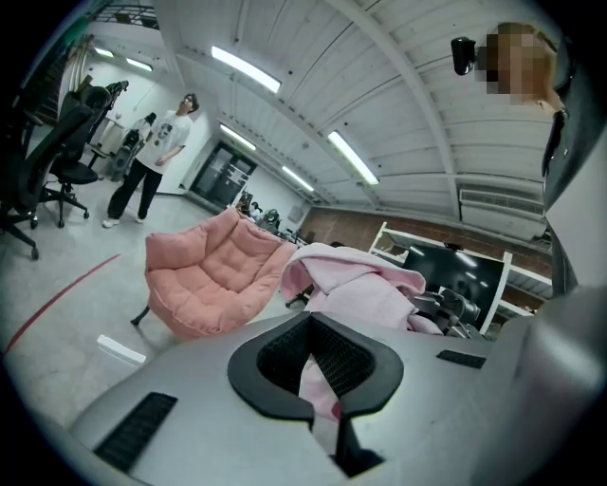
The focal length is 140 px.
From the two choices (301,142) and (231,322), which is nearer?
(231,322)

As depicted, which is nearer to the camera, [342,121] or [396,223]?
[342,121]

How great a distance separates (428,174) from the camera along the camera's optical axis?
1789 millimetres

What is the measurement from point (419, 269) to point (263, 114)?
14.008 ft

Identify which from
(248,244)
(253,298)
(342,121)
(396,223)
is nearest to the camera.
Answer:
(253,298)

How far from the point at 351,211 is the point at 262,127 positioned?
3588 mm

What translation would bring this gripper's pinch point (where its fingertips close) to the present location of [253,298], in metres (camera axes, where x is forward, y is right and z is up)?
(0.463, -0.241, -0.187)

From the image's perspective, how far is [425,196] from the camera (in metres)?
2.38

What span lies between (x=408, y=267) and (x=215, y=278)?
2.21 meters

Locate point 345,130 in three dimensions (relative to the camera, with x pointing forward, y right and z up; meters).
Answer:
(2.085, 0.654, 1.955)

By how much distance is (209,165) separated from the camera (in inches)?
165.42

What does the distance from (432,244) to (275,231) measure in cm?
321.3

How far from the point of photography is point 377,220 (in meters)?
3.53

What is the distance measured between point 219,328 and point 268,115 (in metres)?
3.87

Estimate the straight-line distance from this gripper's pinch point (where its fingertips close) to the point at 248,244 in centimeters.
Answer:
98.4

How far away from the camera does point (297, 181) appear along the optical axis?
4995 mm

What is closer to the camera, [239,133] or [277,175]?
[239,133]

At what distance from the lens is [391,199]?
326.6cm

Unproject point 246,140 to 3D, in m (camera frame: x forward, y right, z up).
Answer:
(3.372, -1.745, 2.875)

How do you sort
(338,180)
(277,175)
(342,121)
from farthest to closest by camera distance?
(277,175)
(338,180)
(342,121)

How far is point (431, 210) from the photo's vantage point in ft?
8.49

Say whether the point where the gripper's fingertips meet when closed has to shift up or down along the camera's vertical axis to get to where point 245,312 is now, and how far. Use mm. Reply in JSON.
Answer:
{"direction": "down", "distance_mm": 210}

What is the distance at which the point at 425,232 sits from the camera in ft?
7.99

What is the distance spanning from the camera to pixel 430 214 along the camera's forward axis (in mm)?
2503

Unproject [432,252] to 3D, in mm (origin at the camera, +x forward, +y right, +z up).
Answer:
(1563, 1667, -124)

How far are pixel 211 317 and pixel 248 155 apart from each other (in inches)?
222.74

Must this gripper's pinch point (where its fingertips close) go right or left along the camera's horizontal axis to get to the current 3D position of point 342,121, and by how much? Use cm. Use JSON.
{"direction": "right", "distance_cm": 56.8}
